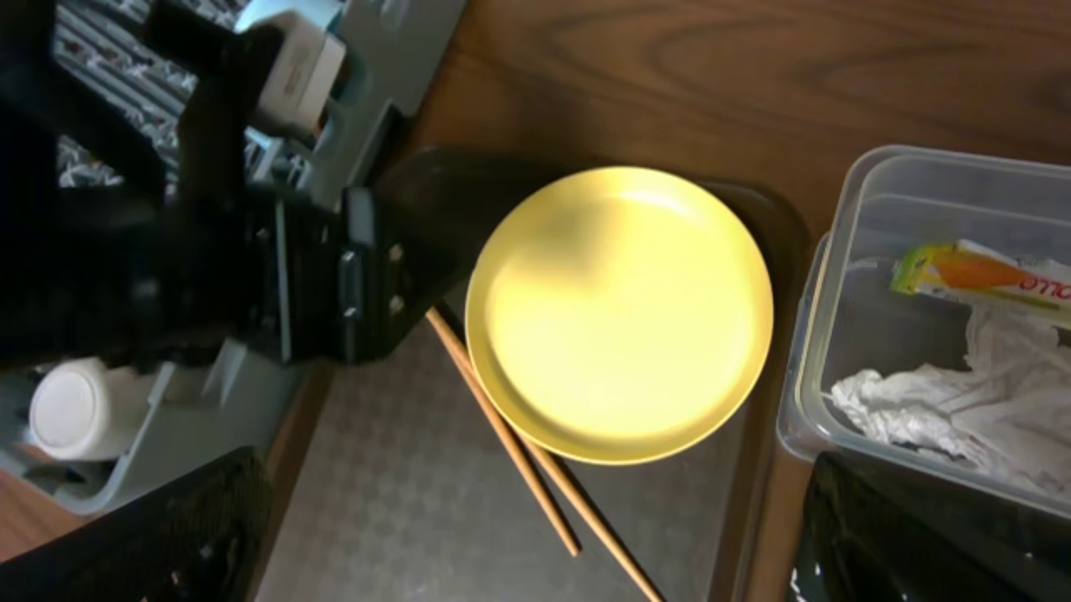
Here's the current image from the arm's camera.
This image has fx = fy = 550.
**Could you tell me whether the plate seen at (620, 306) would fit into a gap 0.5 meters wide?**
Yes

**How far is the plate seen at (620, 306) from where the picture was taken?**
Approximately 34.8 centimeters

